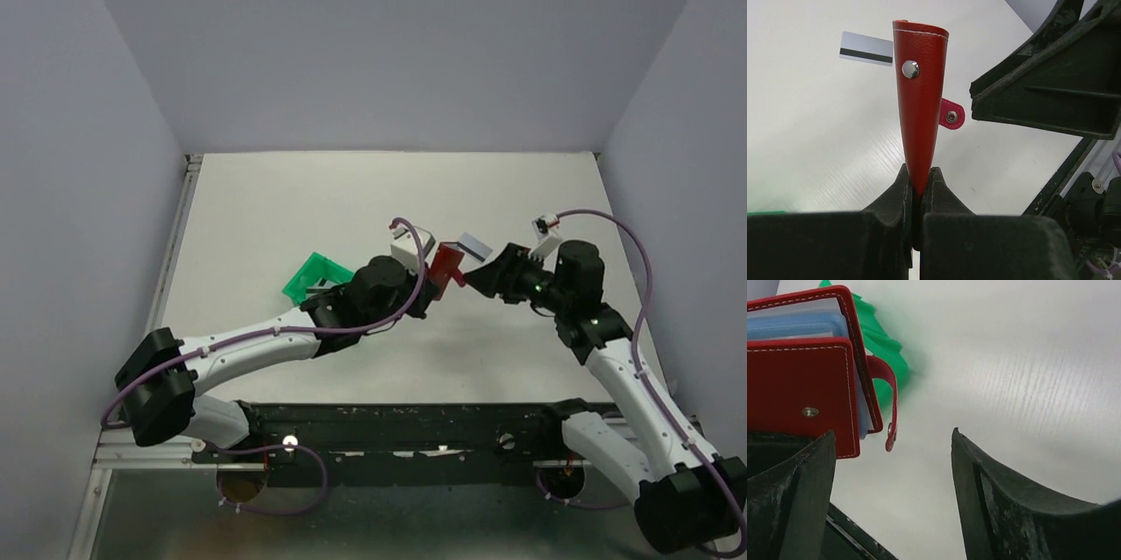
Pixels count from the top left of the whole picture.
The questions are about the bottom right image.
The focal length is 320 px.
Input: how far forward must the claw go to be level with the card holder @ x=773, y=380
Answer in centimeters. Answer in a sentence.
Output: Ignoring sideways offset, the card holder @ x=773, y=380 is ahead of the fingertips along the gripper's axis by 2 cm.
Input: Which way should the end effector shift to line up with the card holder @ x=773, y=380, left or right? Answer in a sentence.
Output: To grasp the card holder @ x=773, y=380, the jaws have to slide left.
